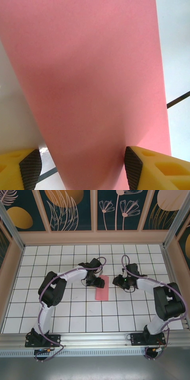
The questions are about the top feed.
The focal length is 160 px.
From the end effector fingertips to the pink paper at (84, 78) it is 4.4 cm.
